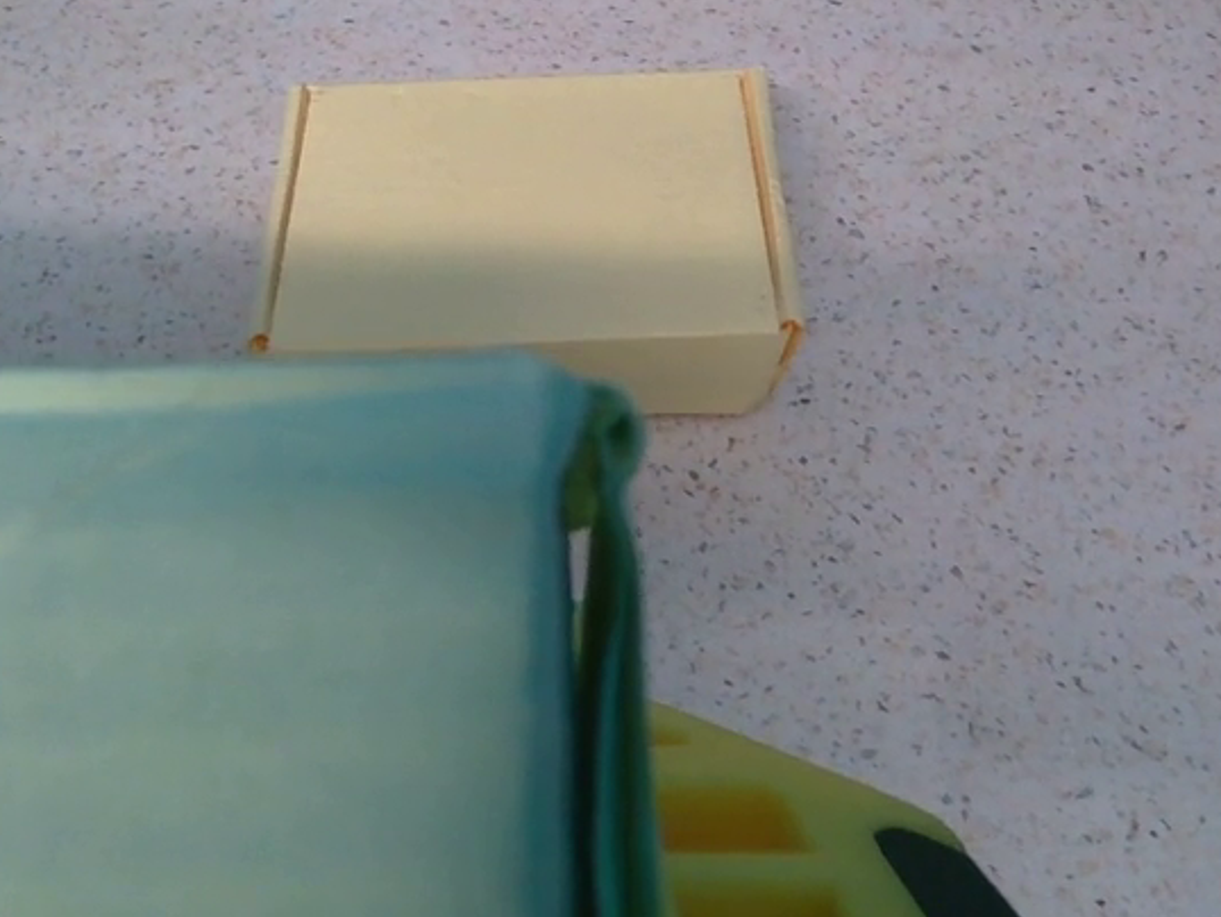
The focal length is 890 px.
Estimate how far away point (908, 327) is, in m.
0.286
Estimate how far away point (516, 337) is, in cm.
24.1
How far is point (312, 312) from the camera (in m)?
0.247
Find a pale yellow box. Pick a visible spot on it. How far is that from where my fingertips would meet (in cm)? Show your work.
Where the fingertips would meet: pixel (563, 734), depth ≈ 9.3 cm
Pale yellow box: pixel (595, 223), depth ≈ 25.7 cm
Ahead = object depth − fingertip depth = 25.7 − 9.3 = 16.4 cm
Right of the fingertips ≈ 1.2 cm
Down from the fingertips ≈ -8.7 cm
Straight-line distance = √(ahead² + right² + down²) = √(16.4² + 1.2² + (-8.7)²) = 18.6 cm
